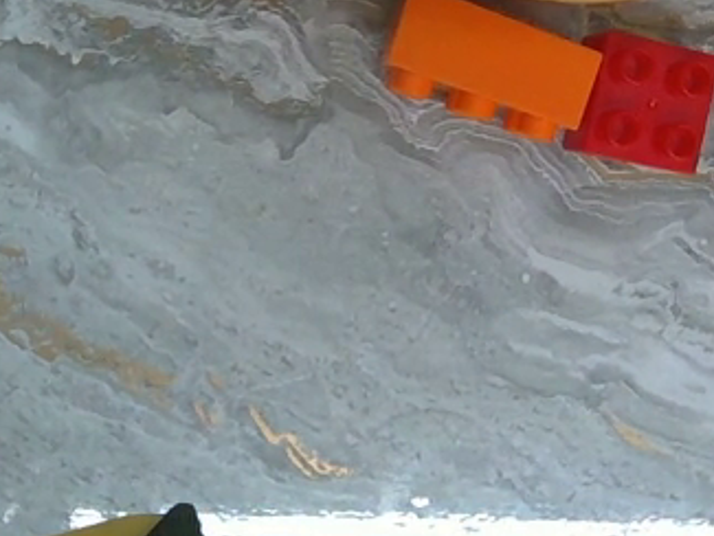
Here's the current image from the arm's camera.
(1) In photo terms, if a rope tied to the orange lego at (495,64) is pulled rightwards, does the orange lego at (495,64) move away from the centre or toward the centre?
Solution: away from the centre
(2) To correct an aim that landed on the orange lego at (495,64) when the red lego at (651,97) was the target, which way in the image should it move, right or left?
Solution: right
(3) To tow the red lego at (651,97) closer to the centre of the photo, which side of it should the rope be tied to, right or left?
Solution: left
